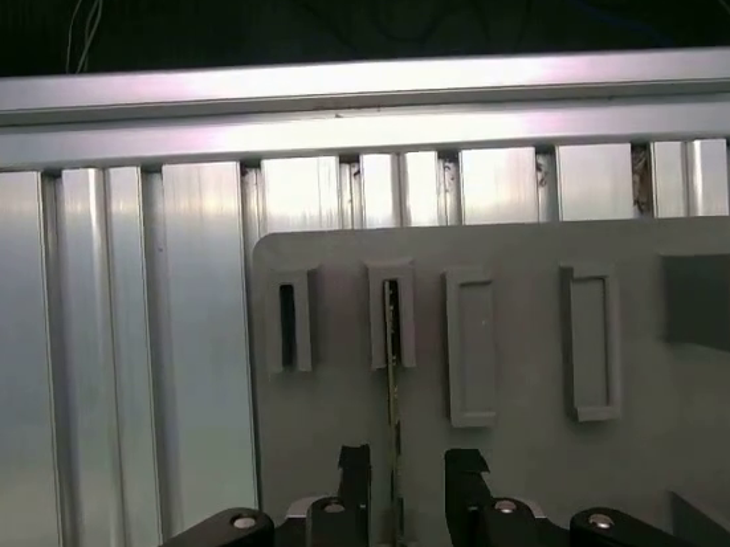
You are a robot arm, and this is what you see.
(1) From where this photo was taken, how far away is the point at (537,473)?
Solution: roughly 206 mm
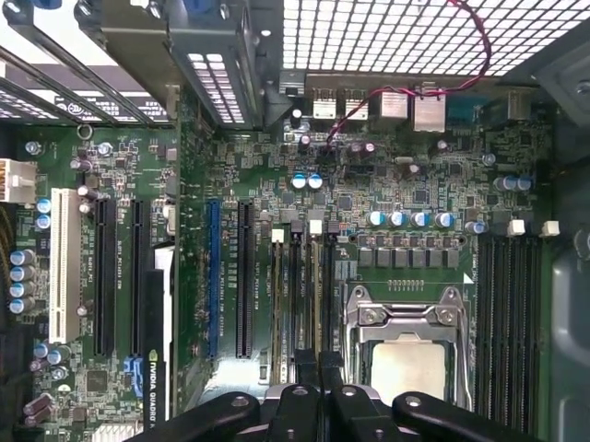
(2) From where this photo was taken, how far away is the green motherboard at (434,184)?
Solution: roughly 220 mm
